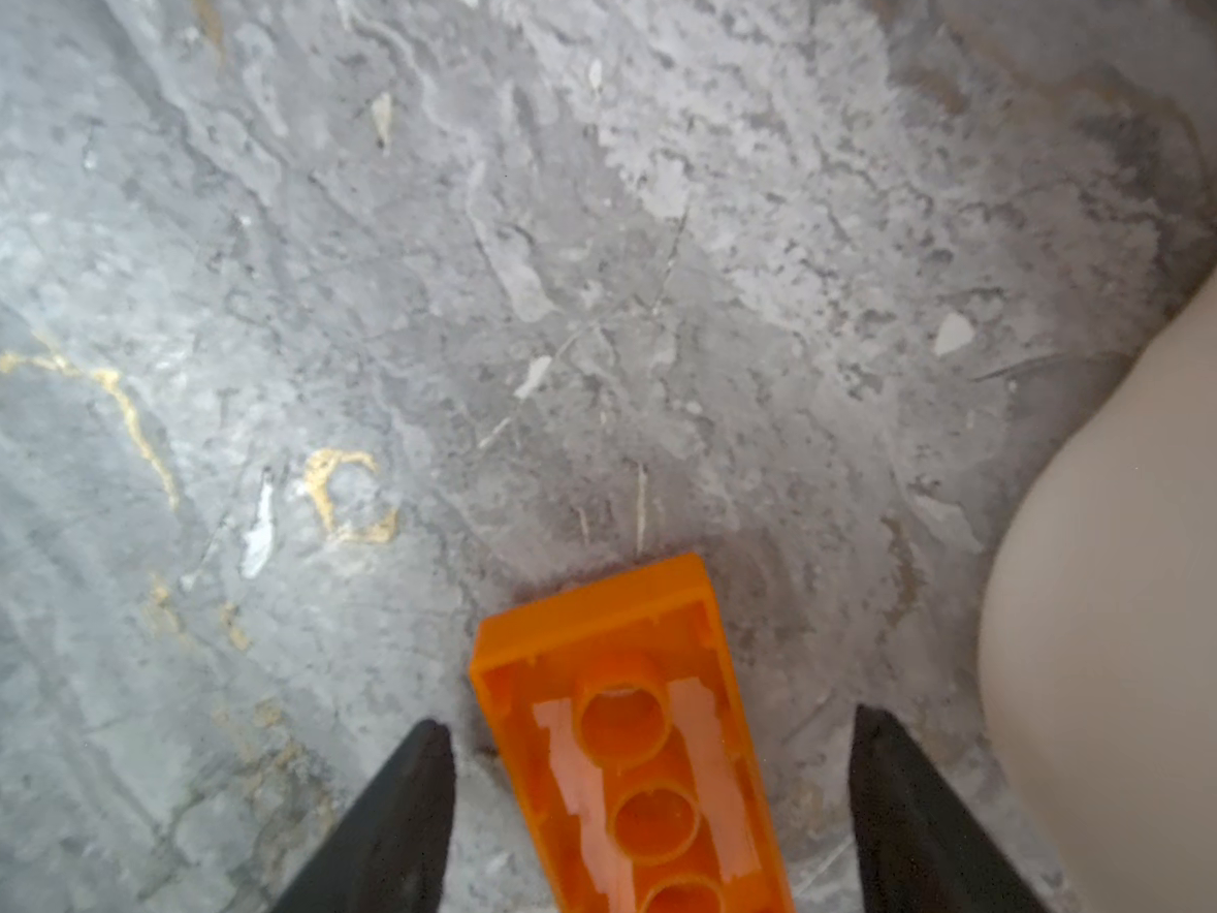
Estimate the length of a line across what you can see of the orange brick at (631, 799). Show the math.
Physical size ≈ 3.2 cm
Endpoints: (530, 830), (757, 762)
Size in the image = √((757 − 530)² + (830 − 762)²) = 237 px
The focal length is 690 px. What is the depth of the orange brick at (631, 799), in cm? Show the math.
Depth = focal length × physical size / size in the image = 690 × 3.2 / 237 = 9.3 cm
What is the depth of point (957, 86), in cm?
9.0
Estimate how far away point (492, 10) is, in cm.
8.2
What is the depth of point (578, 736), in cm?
9.0
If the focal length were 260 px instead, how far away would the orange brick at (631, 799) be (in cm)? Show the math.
Depth = focal length × physical size / size in the image = 260 × 3.2 / 237 = 3.5 cm
